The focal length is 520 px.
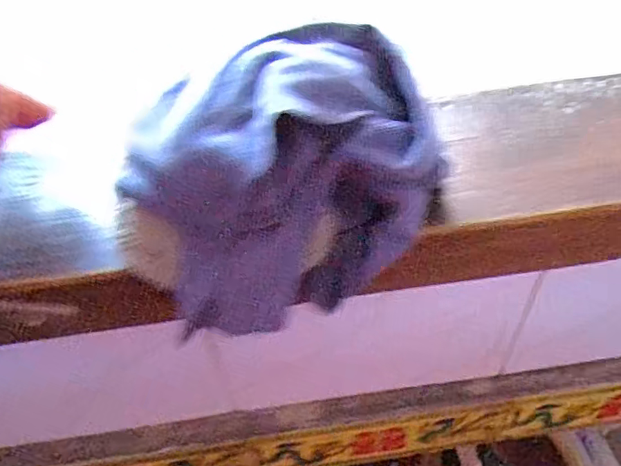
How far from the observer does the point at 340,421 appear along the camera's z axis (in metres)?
0.391

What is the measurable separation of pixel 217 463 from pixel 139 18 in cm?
115.2

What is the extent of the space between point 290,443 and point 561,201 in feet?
0.854

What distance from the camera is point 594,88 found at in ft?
1.004

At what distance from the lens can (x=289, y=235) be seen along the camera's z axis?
8.14 inches

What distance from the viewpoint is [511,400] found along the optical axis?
1.285ft

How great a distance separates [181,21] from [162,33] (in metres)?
0.059

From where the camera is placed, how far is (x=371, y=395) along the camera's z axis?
1.279 ft

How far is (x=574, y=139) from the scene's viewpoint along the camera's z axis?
27.7 centimetres

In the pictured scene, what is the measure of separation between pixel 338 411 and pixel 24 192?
260 millimetres

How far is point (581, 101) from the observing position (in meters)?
0.298

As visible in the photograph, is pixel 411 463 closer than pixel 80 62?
Yes

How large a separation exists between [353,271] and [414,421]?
0.217 m

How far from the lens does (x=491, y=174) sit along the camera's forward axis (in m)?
0.261

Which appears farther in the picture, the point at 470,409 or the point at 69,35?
the point at 69,35

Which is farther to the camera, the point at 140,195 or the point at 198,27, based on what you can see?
the point at 198,27

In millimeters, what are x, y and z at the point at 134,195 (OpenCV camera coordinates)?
(-76, -16, 224)

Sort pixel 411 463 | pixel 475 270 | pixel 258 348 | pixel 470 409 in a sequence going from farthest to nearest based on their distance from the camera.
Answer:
pixel 411 463, pixel 470 409, pixel 258 348, pixel 475 270

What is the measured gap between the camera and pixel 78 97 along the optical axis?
1195 mm

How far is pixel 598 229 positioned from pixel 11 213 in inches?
11.16

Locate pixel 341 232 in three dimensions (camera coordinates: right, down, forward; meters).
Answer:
(0.013, 0.000, 0.219)

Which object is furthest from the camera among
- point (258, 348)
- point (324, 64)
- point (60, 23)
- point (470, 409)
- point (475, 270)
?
point (60, 23)

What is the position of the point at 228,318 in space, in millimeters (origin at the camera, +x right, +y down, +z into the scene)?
(-34, 36, 216)
